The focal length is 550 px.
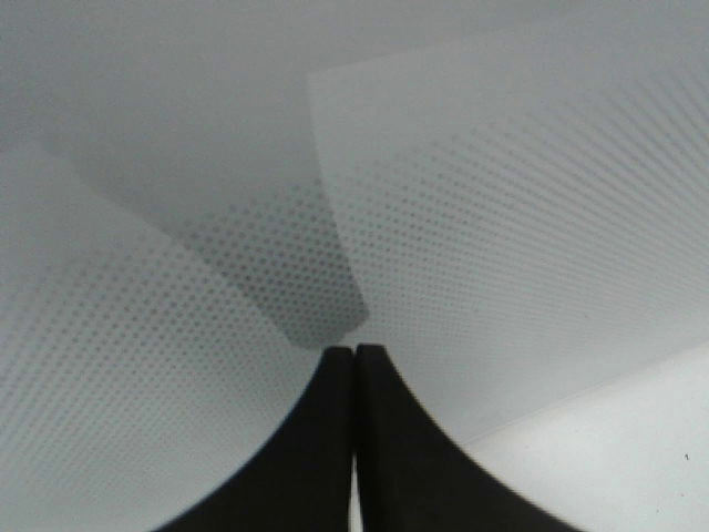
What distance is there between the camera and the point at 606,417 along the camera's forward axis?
26.6 cm

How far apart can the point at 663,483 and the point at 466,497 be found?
24.0cm

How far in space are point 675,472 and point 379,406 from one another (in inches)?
9.13

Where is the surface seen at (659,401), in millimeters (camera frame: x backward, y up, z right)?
(-270, -78, 150)

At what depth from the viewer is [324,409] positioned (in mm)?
89

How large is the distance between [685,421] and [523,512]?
25.3cm

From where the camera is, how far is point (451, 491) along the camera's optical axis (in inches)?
2.62

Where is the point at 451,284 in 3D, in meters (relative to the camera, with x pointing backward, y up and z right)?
(-0.139, -0.011, 0.025)

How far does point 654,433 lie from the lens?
26.2 cm

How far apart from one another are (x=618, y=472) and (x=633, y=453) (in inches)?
0.47

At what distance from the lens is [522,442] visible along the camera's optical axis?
10.38 inches

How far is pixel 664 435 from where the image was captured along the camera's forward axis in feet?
0.86

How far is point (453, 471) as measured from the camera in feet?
0.23

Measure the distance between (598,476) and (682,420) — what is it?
0.05 m

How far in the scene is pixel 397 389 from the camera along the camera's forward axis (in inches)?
3.75

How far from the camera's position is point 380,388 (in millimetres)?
95

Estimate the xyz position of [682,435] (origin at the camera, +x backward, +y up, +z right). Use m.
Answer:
(-0.261, -0.091, 0.156)
